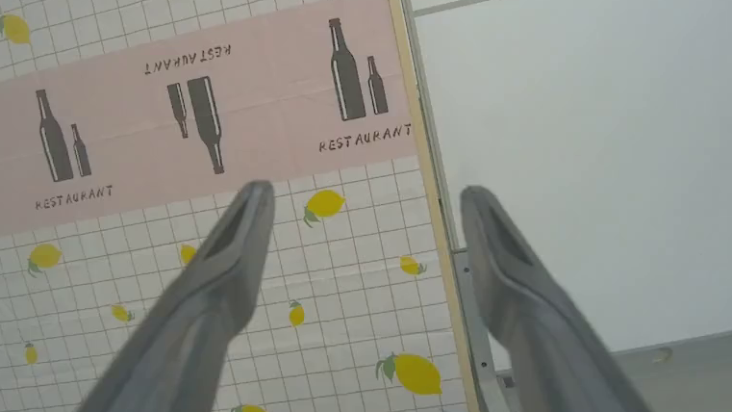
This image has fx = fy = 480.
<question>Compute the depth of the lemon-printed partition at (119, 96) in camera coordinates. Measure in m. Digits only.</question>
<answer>0.885</answer>
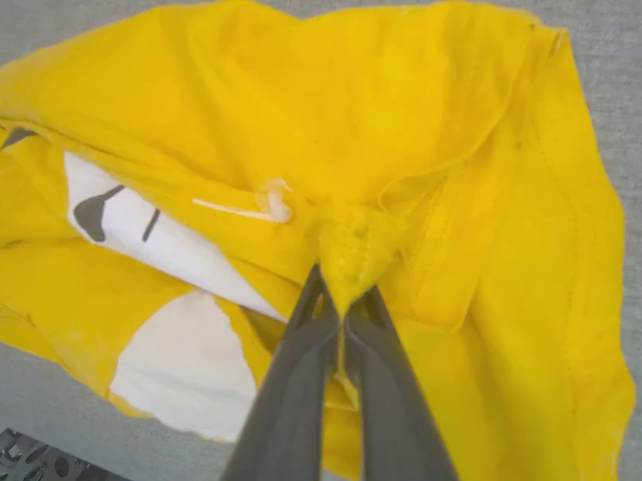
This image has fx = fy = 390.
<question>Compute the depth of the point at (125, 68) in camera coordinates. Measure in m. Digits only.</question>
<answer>0.141</answer>
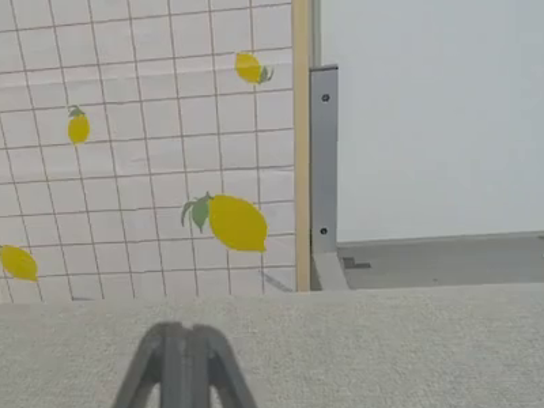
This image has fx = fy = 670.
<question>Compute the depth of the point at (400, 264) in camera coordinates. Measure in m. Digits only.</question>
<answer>1.236</answer>
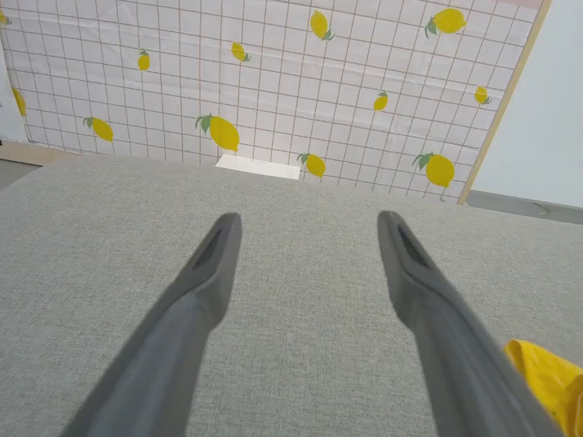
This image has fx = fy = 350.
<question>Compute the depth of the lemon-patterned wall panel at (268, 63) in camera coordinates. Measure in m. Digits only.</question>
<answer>0.813</answer>
